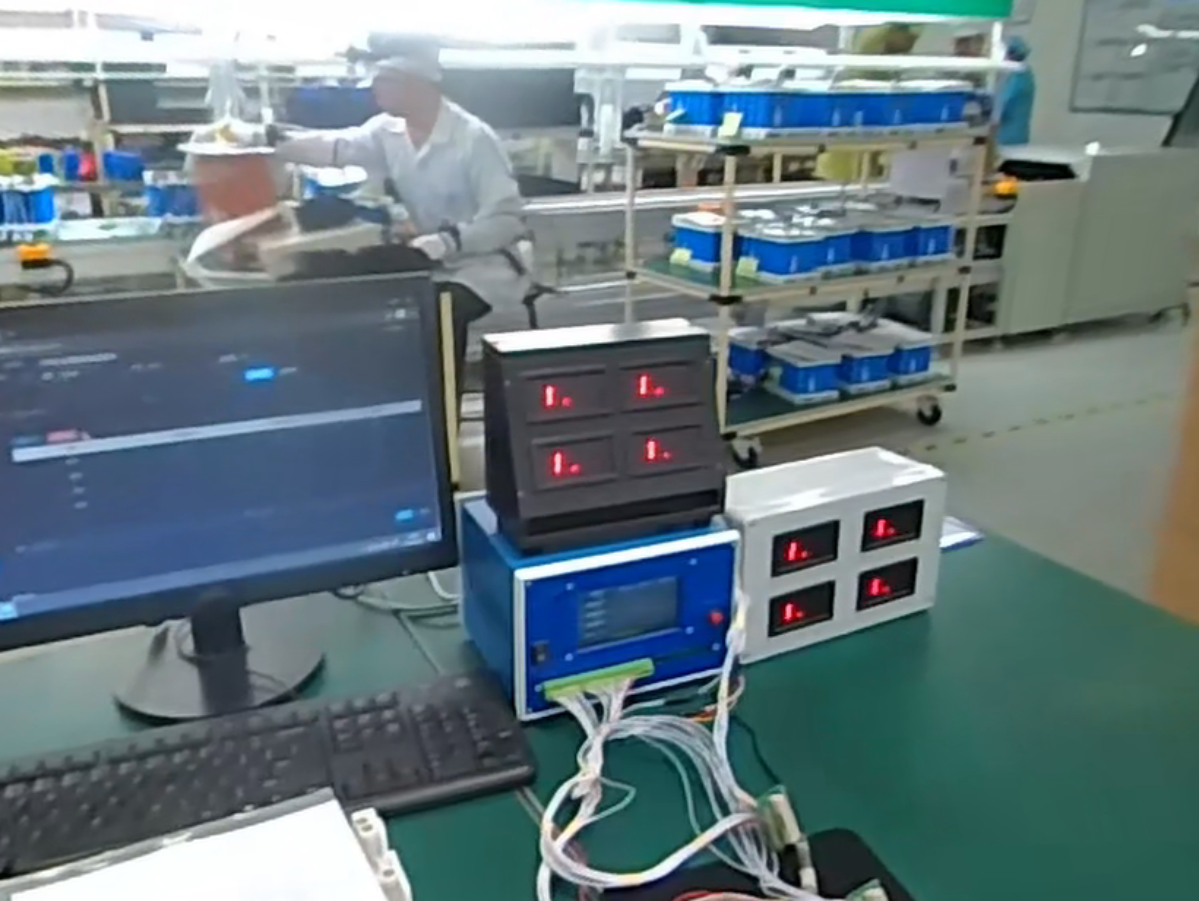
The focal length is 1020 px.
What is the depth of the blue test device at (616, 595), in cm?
93.9
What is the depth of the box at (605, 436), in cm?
88.3
